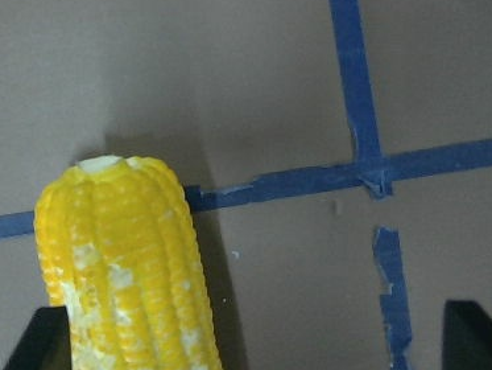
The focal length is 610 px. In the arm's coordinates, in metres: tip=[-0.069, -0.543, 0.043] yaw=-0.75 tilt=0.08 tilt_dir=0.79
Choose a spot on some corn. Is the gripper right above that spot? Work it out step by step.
Corn: pixel (116, 242)
Going straight down, the gripper lands at: (239, 250)
Error right in the image ≈ -0.038 m
Error up in the image ≈ 0.016 m
Image right, in the arm's axes = (cos(yaw), sin(yaw)) = (cos(-0.75), sin(-0.75)) = (0.732, -0.682)
Image up, in the arm's axes = (-sin(yaw), cos(yaw)) = (0.682, 0.732)
Move = error right × image right + error up × image up = -0.038 × (0.732, -0.682) + 0.016 × (0.682, 0.732) = (-0.017, 0.038) m
Goal = tip + move = (-0.069, -0.543) + (-0.017, 0.038) = (-0.086, -0.505) m
Distance to move = √((-0.017)² + 0.038²) = 0.042 m
Lined up (within 0.02 m)? 0.042 ≥ 0.02, so no
